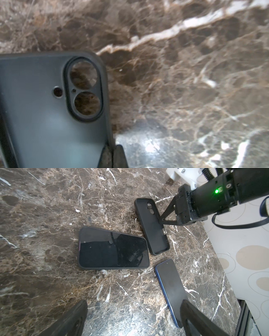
[request] Quick one: depth of the marble tabletop at pixel [195, 70] (millimetres)? Just the number.
[reply] 102
[request] Quick one: depth of the empty phone case at pixel [44, 122] (millimetres)? Just the number.
[reply] 97
[request] Quick one: depth of pixel [243, 57] (millimetres)? Just the number.
[reply] 103
[request] Quick one: depth of pixel [128, 143] (millimetres)? Just the number.
[reply] 113
[request] Quick one: depth of pixel [73, 63] (millimetres)? Just the number.
[reply] 89
[request] Quick one: depth of pixel [242, 117] (millimetres)? Just the number.
[reply] 115
[request] Distance of pixel [48, 88] from the lens (millimetres)? Just the number.
[reply] 89
[request] What distance separates the marble tabletop at pixel [195, 70] from the empty phone case at pixel [44, 122] (millimetres)? Just the number.
[reply] 112
